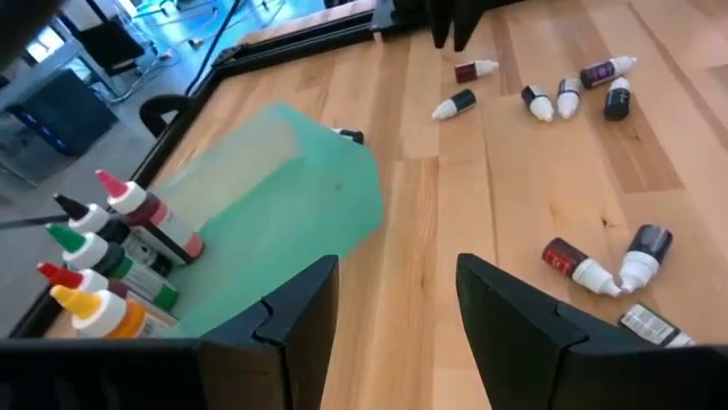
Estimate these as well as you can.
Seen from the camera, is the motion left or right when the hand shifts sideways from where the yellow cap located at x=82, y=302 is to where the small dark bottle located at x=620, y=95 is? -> Right
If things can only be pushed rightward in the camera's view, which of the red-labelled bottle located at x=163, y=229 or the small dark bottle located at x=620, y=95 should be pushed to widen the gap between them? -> The small dark bottle
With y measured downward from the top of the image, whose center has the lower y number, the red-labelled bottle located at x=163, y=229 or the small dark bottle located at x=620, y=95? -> The small dark bottle
